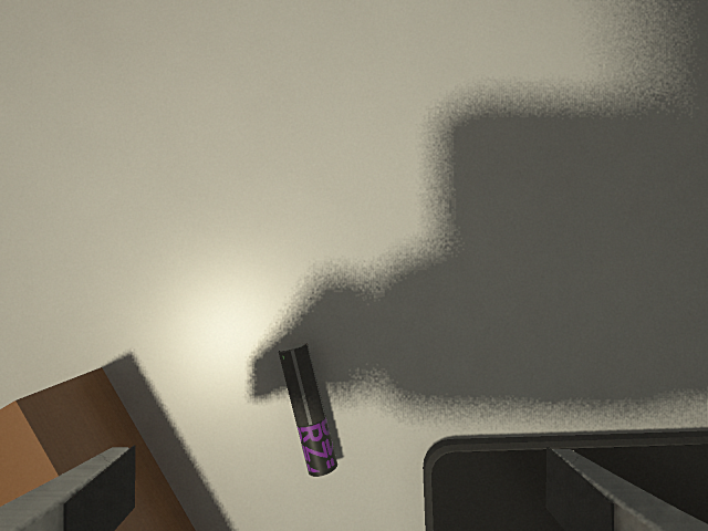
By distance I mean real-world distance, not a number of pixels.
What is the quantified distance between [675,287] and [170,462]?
191mm

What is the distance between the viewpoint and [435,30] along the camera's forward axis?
0.162m

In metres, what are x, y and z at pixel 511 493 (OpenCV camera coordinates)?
(0.053, 0.077, 0.153)

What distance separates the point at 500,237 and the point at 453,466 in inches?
3.19

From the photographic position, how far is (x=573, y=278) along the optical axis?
0.161m

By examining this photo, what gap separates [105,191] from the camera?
16.4 cm

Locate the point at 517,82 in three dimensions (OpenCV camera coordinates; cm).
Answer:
(5.8, -6.6, 16.1)

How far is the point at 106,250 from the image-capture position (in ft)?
0.537

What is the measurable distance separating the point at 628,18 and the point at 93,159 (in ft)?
0.654

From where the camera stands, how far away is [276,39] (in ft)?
0.534

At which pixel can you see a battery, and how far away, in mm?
(308, 409), 152 mm

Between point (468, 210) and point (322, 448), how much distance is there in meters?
0.097

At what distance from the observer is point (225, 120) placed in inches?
6.42

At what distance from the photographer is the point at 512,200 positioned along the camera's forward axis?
0.161m

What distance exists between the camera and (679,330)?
160mm
